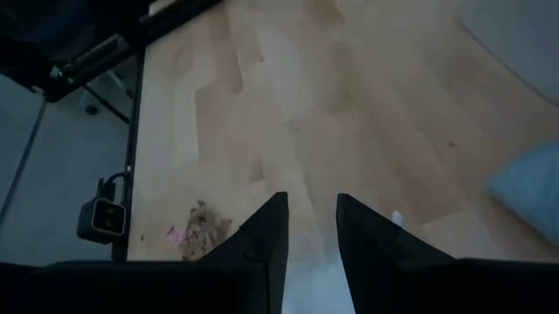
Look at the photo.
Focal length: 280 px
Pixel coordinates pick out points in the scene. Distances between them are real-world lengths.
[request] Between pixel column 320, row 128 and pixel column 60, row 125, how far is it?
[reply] About 2.63 meters
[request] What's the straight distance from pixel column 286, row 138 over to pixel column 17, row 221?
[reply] About 2.31 meters
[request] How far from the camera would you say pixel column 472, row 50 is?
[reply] About 0.30 meters
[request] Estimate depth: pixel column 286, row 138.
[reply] About 0.35 meters
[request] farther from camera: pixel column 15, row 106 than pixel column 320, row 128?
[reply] Yep
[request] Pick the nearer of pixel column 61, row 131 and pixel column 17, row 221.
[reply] Pixel column 17, row 221
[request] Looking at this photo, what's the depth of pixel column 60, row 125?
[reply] About 2.24 meters
